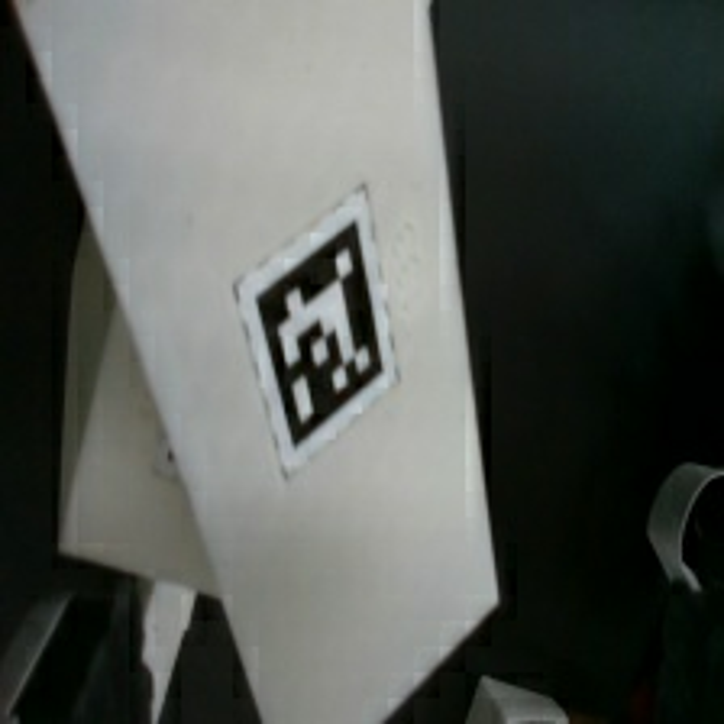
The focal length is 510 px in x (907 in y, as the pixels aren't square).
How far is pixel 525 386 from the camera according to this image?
0.36 metres

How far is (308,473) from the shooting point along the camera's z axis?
0.291 ft

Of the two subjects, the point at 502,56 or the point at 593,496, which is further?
the point at 593,496

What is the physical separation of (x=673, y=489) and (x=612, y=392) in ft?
0.18

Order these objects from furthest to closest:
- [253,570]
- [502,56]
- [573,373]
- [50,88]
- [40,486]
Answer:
[573,373], [502,56], [40,486], [253,570], [50,88]

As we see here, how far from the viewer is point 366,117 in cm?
7.9

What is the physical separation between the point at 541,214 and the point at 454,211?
6.7 cm

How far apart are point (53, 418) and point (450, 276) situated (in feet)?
0.73

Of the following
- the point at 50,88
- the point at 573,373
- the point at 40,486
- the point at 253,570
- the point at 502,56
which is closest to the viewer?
the point at 50,88

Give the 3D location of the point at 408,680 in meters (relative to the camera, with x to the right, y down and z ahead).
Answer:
(0.009, 0.039, 0.109)

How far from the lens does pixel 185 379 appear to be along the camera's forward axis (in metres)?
0.08

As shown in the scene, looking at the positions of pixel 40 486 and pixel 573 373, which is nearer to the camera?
pixel 40 486

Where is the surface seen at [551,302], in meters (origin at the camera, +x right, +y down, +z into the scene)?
(0.127, -0.021, 0.352)

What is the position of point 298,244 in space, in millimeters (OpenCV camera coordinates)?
(-11, -10, 79)

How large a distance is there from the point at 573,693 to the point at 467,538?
1.317 feet

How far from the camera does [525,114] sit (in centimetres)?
31.5

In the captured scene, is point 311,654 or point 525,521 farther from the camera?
point 525,521

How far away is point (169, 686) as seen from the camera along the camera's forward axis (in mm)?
297

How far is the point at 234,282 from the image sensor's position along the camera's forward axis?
0.08m

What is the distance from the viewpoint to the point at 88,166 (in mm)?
65

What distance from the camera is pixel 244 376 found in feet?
0.26

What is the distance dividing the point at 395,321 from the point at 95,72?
0.05 metres

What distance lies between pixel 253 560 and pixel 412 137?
4.8cm
